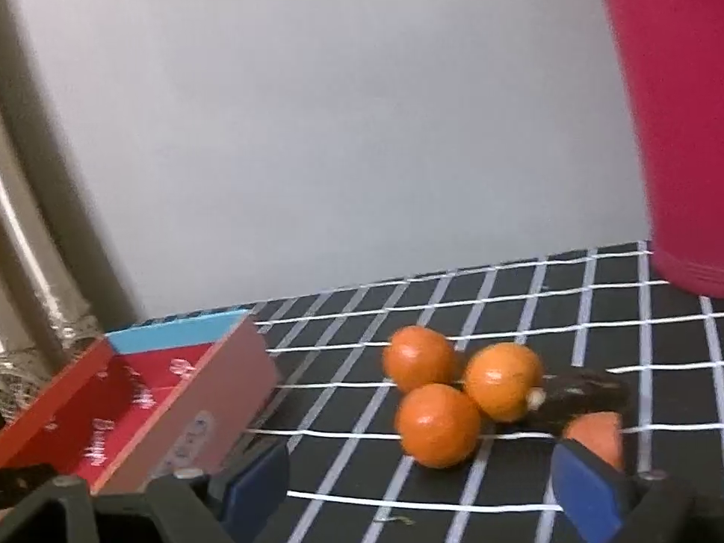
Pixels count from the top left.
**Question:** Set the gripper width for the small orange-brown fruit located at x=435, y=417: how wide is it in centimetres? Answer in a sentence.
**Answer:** The width across the small orange-brown fruit located at x=435, y=417 works out to 3.9 cm.

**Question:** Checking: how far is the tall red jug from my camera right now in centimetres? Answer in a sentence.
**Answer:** The range from the camera to the tall red jug is 23.3 cm.

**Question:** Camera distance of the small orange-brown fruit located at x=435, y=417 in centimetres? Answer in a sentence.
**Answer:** From where the picture was taken, the small orange-brown fruit located at x=435, y=417 is about 25.2 cm away.

